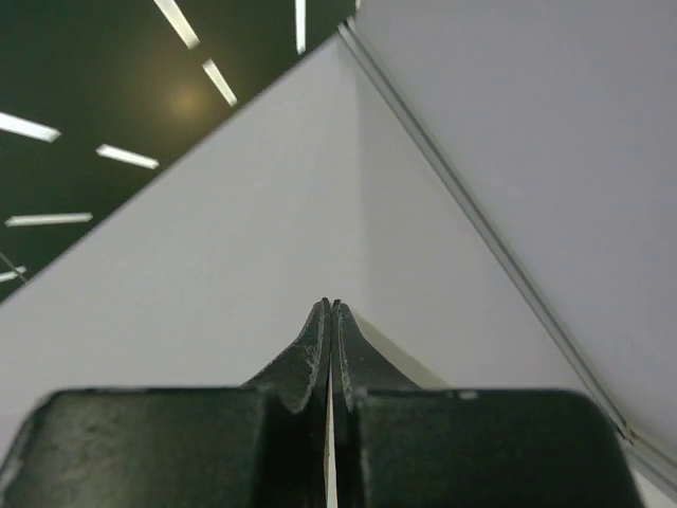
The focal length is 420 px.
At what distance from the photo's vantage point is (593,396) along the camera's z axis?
85.9 centimetres

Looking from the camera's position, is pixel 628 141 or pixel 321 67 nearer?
pixel 628 141

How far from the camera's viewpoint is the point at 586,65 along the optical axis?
0.362m

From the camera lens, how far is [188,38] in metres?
1.556

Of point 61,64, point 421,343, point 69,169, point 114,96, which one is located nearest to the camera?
point 421,343

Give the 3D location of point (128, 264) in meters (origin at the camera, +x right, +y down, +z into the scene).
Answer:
(-0.366, 0.016, 0.725)

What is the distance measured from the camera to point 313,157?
0.740m

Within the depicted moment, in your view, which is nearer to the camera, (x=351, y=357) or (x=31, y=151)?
(x=351, y=357)

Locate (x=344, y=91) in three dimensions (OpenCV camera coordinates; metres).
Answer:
(0.014, -0.290, 0.731)

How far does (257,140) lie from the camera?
2.393 ft

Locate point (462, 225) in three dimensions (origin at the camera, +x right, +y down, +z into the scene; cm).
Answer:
(24.0, -5.5, 78.5)

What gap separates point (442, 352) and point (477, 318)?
3.85 inches

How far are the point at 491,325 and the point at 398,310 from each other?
0.631 ft

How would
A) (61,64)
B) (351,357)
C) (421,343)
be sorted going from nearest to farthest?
1. (351,357)
2. (421,343)
3. (61,64)

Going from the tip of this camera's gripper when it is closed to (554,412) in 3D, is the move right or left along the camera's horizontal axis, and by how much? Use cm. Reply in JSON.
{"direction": "right", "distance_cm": 1.9}

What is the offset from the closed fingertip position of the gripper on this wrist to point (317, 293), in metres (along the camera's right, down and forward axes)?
(-0.032, 0.051, 0.617)

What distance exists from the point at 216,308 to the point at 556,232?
0.565 metres

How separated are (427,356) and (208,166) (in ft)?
1.799

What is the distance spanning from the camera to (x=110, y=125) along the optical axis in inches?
67.45

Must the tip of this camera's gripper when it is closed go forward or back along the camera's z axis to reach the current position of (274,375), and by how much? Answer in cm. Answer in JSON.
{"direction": "back", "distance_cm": 6.5}

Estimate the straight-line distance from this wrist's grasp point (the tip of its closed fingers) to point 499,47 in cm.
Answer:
42.5

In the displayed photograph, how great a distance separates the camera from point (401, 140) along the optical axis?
2.464 ft

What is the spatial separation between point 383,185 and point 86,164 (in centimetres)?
161.8

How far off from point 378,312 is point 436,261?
0.485 feet

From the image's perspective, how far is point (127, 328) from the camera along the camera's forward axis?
749 mm

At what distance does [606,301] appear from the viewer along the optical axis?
0.594 metres
